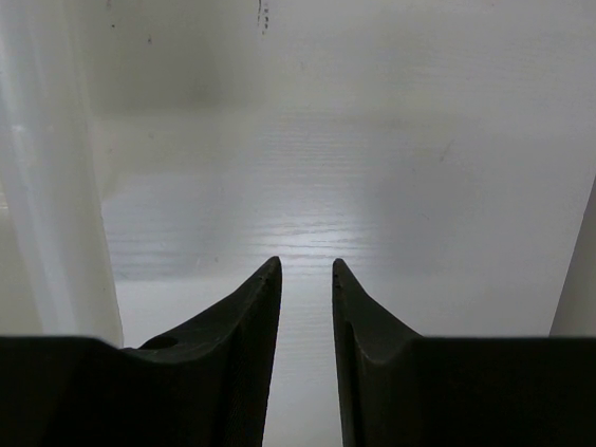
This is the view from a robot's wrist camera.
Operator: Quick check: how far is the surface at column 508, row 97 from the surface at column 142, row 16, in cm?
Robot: ~20.7 cm
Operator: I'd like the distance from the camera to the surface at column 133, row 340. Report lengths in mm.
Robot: ~261 mm
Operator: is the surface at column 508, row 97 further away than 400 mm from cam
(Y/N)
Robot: N
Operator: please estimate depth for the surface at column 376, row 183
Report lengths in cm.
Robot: ~24.8 cm
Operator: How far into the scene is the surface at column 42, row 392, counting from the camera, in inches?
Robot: ~1.3 in
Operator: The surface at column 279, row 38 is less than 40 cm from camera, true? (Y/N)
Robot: Y
